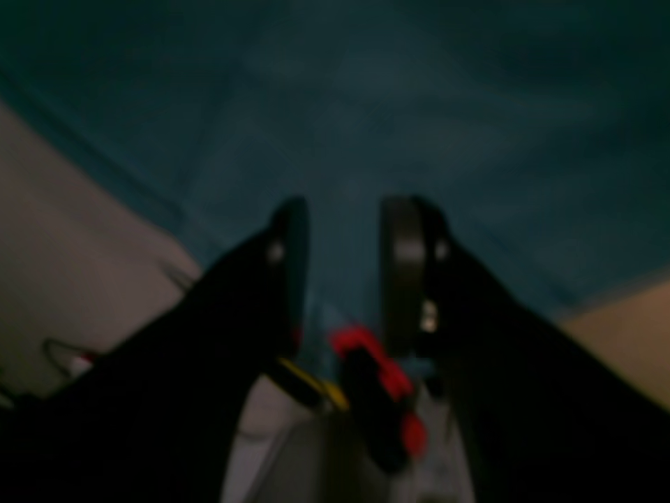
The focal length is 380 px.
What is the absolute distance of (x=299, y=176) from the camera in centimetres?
18.7

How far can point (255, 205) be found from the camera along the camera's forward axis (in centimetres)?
20.9

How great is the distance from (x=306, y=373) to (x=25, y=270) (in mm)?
301

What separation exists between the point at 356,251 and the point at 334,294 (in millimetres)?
38

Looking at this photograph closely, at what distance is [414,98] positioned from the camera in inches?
5.63

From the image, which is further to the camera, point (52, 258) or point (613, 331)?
point (52, 258)

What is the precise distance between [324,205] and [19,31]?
188 millimetres

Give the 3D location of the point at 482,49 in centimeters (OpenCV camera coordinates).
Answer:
(5.0, -6.8, 12.4)

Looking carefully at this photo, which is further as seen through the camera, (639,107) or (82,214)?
(82,214)

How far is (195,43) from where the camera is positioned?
0.169m

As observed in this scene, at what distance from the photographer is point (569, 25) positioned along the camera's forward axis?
11.1 centimetres

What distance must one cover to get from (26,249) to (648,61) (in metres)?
0.444

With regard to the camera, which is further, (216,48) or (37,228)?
(37,228)

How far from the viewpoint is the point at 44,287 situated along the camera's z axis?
38.3 centimetres

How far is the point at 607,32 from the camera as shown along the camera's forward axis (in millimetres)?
108

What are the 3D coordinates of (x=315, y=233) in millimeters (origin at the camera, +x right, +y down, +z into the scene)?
(-10, -9, 204)

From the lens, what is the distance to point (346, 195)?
0.183 meters

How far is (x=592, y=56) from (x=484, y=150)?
4.4cm

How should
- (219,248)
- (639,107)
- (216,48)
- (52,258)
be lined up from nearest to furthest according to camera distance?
(639,107) → (216,48) → (219,248) → (52,258)

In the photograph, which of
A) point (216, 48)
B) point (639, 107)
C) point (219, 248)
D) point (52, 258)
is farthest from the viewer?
point (52, 258)

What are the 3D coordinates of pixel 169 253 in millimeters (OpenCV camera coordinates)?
(-114, 1, 270)

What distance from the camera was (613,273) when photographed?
15.1 centimetres

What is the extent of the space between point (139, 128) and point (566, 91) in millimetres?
202
